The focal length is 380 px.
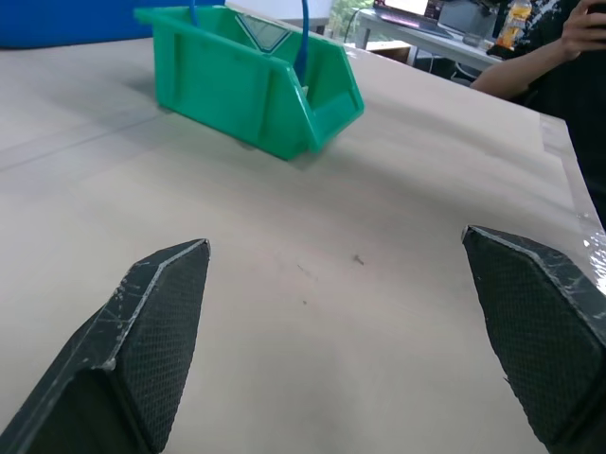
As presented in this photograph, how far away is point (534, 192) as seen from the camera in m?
0.35

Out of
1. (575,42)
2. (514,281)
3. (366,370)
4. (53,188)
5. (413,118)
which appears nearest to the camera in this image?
(514,281)

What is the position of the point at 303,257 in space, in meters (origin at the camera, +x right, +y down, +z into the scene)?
(0.000, 0.016, 0.208)

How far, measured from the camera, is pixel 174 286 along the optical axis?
0.08m

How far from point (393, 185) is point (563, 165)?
0.27m

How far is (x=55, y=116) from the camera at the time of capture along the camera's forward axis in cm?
27.3

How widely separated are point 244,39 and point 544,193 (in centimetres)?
32.3

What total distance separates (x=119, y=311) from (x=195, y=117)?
0.28 metres

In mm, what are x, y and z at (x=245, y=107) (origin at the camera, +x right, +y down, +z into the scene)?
(-43, -92, 282)

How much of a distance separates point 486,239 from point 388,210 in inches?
6.89

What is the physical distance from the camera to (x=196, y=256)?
0.09 m

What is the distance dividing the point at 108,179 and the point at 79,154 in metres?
0.04

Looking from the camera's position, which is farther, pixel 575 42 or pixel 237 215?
pixel 575 42

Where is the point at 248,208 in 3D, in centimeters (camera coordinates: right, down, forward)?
(-3.4, -1.2, 23.4)

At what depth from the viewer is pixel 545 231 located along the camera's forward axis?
11.42 inches

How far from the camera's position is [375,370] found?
0.520ft

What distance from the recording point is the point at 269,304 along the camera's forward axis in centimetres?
17.7

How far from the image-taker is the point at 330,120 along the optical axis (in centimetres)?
30.5

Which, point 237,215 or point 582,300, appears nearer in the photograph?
point 582,300

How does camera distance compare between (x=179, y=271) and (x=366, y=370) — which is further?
(x=366, y=370)

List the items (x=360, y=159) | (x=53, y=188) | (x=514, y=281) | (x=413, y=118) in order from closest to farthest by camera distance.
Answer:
(x=514, y=281) < (x=53, y=188) < (x=360, y=159) < (x=413, y=118)

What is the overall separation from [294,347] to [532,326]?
106mm

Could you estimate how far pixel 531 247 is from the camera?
7.8 centimetres
